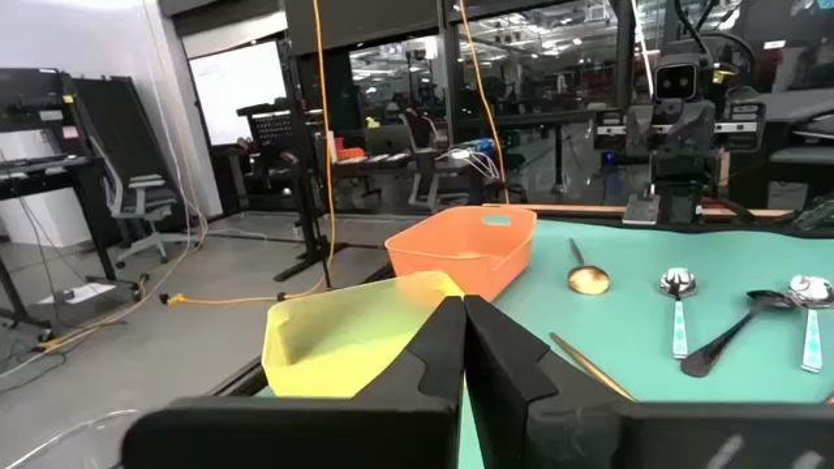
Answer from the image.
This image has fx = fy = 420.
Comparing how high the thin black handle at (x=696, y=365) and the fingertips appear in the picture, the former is lower.
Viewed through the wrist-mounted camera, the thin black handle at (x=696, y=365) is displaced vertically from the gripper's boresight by 6.7 inches down.
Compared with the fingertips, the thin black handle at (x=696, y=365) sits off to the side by 9.0 inches right.
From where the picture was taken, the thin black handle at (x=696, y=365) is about 14.2 inches away.
